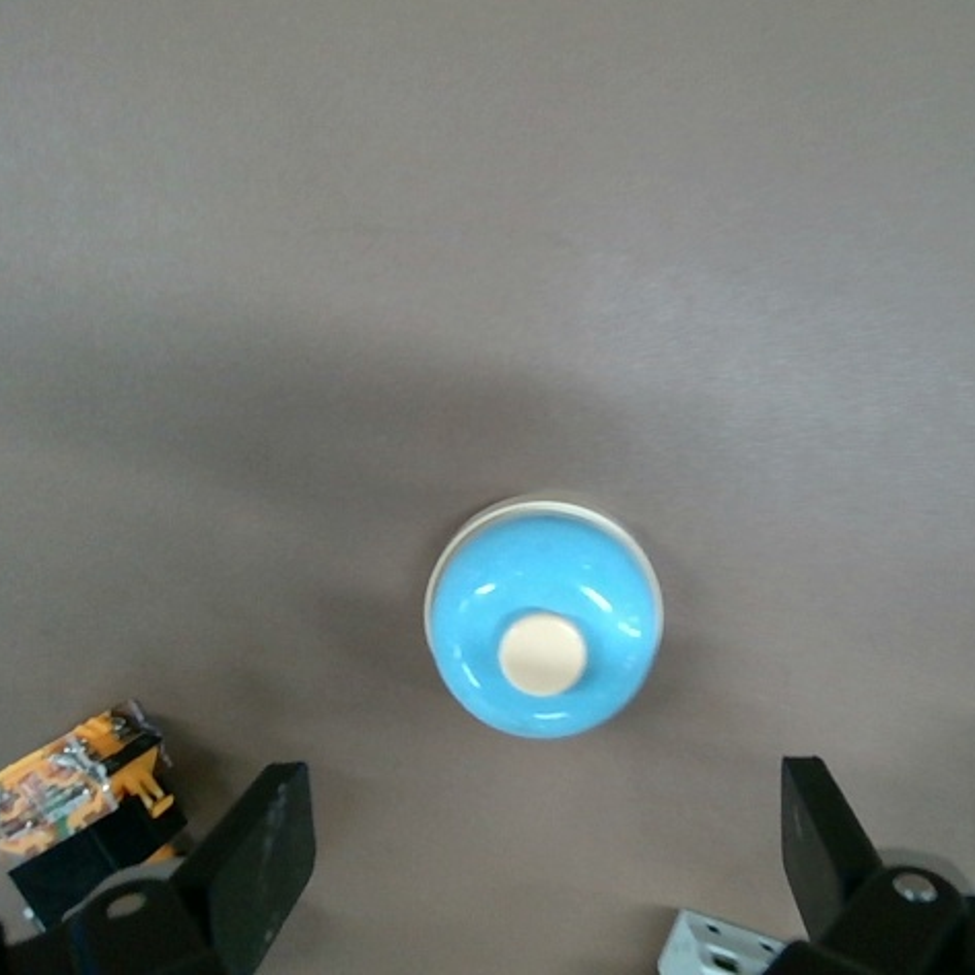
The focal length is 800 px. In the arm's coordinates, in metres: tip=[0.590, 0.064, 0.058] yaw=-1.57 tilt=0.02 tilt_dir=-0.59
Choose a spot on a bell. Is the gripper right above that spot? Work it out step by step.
Bell: at (545, 615)
Spot straight below the gripper: (551, 718)
Offset right in the picture ≈ -0.001 m
Offset up in the picture ≈ 0.026 m
Picture right, in the arm's axes = (cos(yaw), sin(yaw)) = (cos(-1.57), sin(-1.57)) = (0.001, -1.000)
Picture up, in the arm's axes = (-sin(yaw), cos(yaw)) = (1.000, 0.001)
Move = offset right * picture right + offset up * picture up = -0.001 * (0.001, -1.000) + 0.026 * (1.000, 0.001) = (0.026, 0.001) m
Target = tip + move = (0.590, 0.064) + (0.026, 0.001) = (0.616, 0.065) m
Length of the move = sqrt(0.026^2 + 0.001^2) = 0.026 m
Lined up (within 0.02 m)? 0.026 >= 0.02, so no
